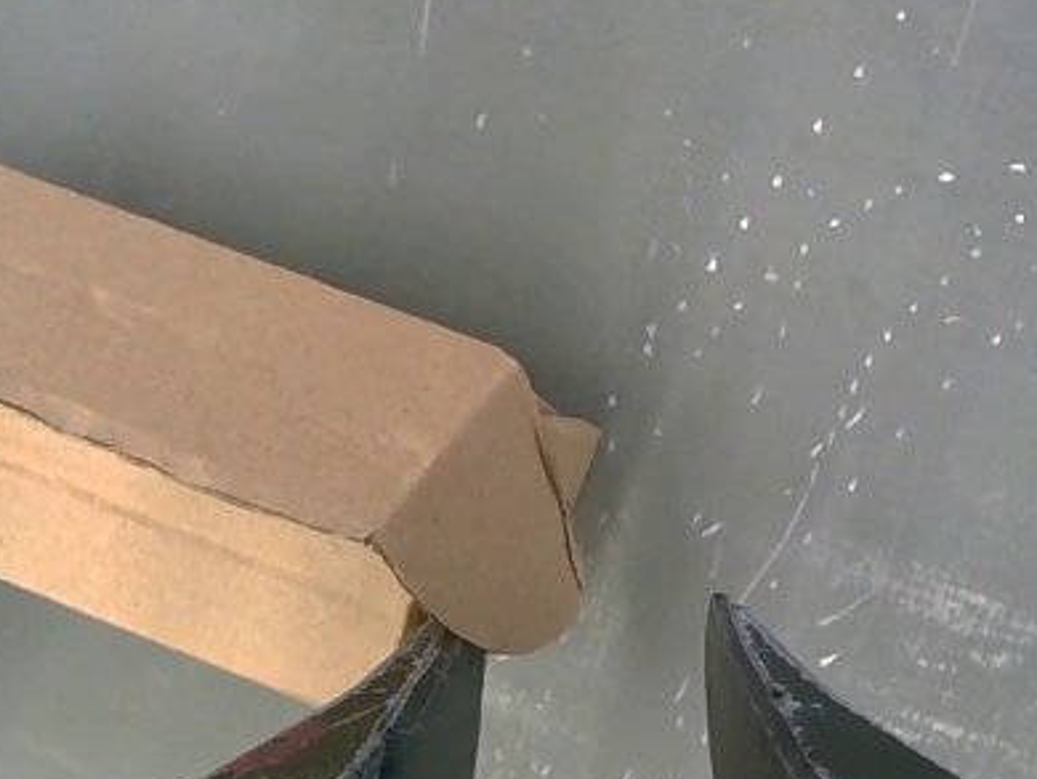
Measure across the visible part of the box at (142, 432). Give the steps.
True size ≈ 6.0 cm
Opposite edges: (78, 609), (211, 244)
Size in the image = sqrt((211 - 78)^2 + (609 - 244)^2) = 388 px
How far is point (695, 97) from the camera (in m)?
0.24
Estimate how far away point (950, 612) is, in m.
0.23
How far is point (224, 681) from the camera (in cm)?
25.2
